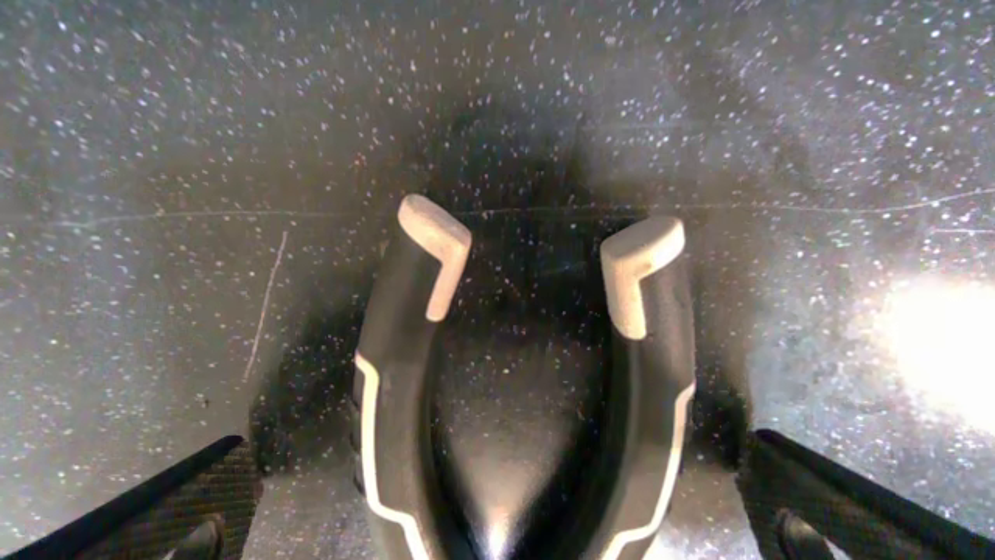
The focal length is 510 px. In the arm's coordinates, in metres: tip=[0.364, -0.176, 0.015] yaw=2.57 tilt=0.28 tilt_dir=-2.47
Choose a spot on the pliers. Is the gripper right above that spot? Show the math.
Pliers: at (401, 388)
Spot straight below the gripper: (487, 462)
Gap right in the picture ≈ -0.014 m
Gap up in the picture ≈ 0.020 m
Picture right, in the arm's axes = (cos(yaw), sin(yaw)) = (cos(2.57), sin(2.57)) = (-0.841, 0.541)
Picture up, in the arm's axes = (-sin(yaw), cos(yaw)) = (-0.541, -0.841)
Move = gap right · picture right + gap up · picture up = -0.014 · (-0.841, 0.541) + 0.020 · (-0.541, -0.841) = (0.001, -0.024) m
Target = tip + move = (0.364, -0.176) + (0.001, -0.024) = (0.365, -0.200) m
Distance to move = √(0.001² + (-0.024)²) = 0.024 m
Lined up (within 0.02 m)? 0.024 ≥ 0.02, so no
